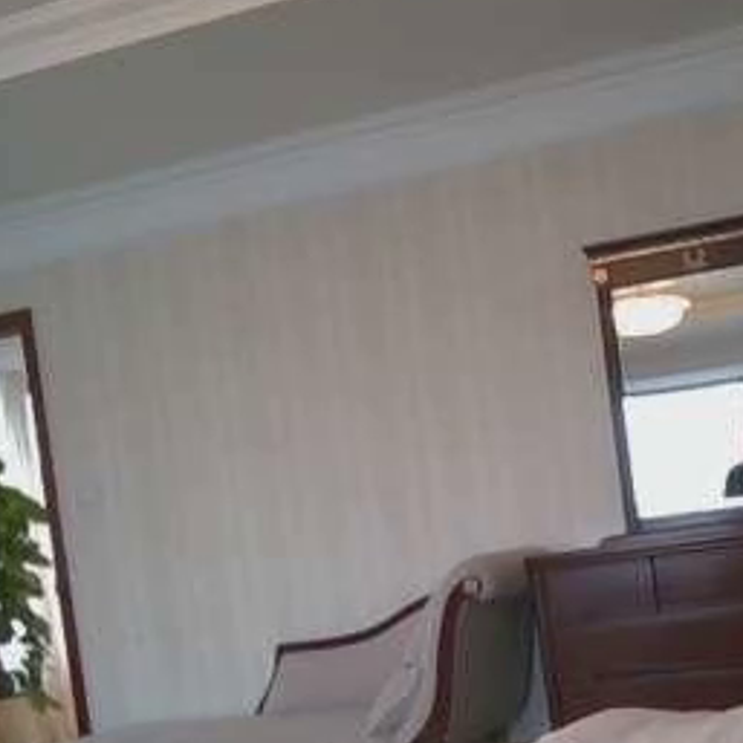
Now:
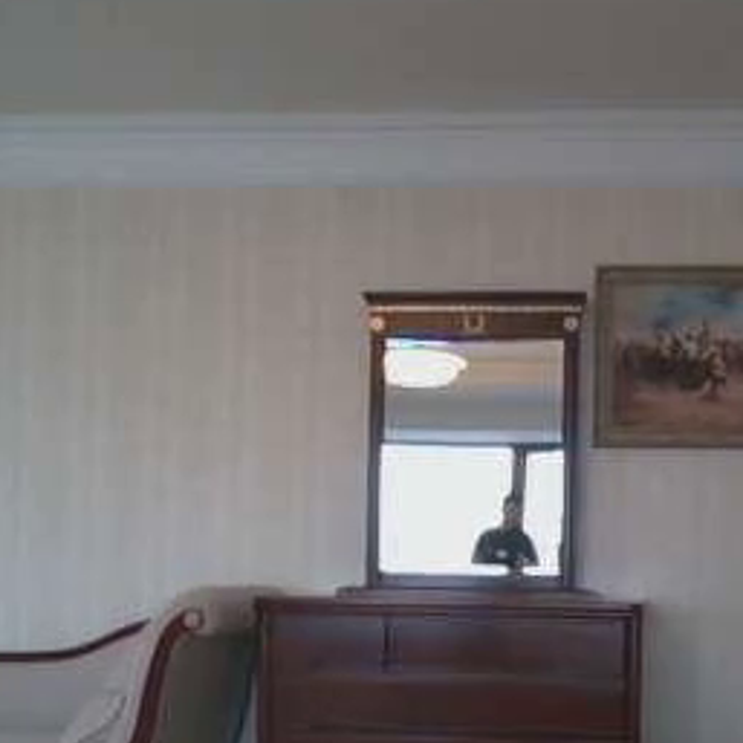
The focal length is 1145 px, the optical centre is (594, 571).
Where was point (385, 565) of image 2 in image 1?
[642, 511]
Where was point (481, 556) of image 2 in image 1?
[732, 489]
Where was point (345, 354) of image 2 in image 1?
[575, 312]
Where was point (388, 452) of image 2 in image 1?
[631, 403]
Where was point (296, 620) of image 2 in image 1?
[565, 575]
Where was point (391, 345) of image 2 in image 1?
[617, 295]
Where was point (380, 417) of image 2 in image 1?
[617, 370]
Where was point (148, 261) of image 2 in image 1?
[381, 258]
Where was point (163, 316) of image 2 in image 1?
[402, 308]
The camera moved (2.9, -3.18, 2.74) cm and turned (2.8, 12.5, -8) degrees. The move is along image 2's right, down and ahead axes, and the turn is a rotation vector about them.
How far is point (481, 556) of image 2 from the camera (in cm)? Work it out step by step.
In image 1: (732, 489)
Lens distortion: small
Without the rotation = (732, 489) rotated by (-2.8, -12.5, 8) degrees = (488, 548)
Disparity in y = 548 - 556 = -8 px, too small to triangulate
Depth by eye ≈ 375.2 cm
